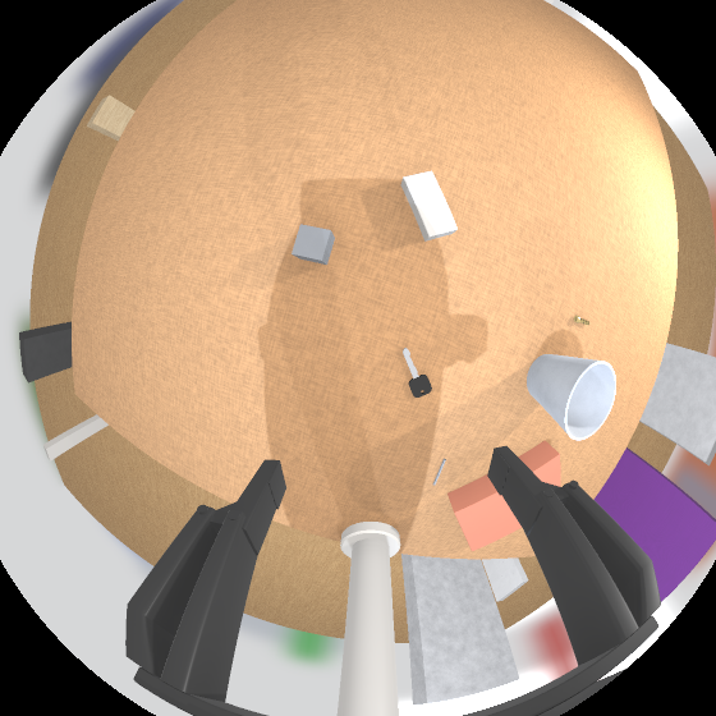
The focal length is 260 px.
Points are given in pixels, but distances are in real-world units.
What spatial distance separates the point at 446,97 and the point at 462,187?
14.4 cm

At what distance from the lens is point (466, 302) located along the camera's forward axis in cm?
24.6

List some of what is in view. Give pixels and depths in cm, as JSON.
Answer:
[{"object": "box", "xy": [428, 205], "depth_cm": 20.7}, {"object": "cup", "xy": [586, 399], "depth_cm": 20.6}, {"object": "block", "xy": [313, 244], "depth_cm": 21.2}, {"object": "key", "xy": [417, 380], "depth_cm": 26.3}]

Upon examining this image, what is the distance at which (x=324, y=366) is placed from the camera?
0.267m

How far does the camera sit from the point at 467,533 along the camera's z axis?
0.270m

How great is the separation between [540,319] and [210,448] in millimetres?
456

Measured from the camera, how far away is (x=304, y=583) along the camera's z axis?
174.2 centimetres

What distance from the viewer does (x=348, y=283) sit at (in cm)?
24.7

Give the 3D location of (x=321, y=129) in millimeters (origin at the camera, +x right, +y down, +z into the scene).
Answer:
(-41, -260, 207)

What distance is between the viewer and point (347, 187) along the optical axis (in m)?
0.224

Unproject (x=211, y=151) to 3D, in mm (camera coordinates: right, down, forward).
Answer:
(-187, -264, 213)

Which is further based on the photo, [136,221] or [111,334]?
[111,334]

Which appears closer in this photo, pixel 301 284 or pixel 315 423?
pixel 301 284

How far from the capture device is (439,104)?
19.0 centimetres

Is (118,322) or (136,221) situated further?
(118,322)

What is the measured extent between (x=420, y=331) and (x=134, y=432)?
47.8 centimetres

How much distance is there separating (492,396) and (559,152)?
35.6 centimetres

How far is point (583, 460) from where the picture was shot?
0.285m
